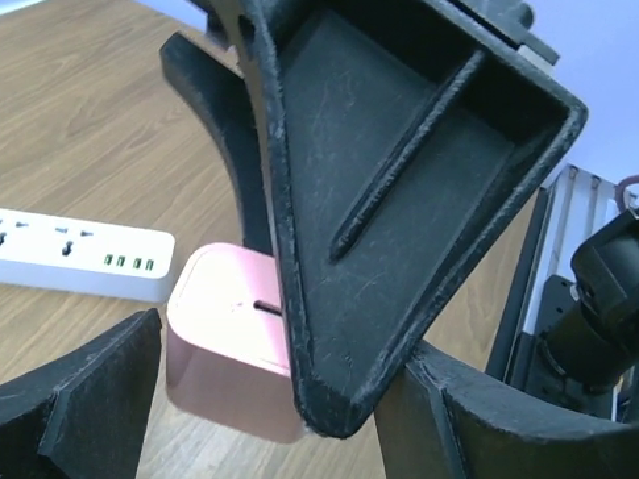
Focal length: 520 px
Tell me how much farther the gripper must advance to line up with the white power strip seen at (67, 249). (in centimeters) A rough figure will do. Looks like 17 cm.
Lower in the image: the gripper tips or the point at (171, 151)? The gripper tips are lower in the image.
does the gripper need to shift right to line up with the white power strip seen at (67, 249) No
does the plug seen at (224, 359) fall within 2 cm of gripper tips No
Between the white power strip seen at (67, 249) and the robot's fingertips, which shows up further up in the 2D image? In the 2D image, the white power strip seen at (67, 249) appears further up.
